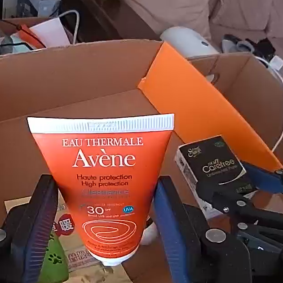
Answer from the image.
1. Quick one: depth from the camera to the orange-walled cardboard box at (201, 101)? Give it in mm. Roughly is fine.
354 mm
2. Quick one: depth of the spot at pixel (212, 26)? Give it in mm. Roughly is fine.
1196 mm
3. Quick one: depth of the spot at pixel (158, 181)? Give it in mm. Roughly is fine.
120 mm
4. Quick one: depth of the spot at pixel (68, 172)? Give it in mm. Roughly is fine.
106 mm
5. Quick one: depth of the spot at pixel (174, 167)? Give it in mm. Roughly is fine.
360 mm
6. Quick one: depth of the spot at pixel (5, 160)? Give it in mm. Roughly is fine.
278 mm
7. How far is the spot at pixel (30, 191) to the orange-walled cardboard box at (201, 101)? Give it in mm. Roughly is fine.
235 mm
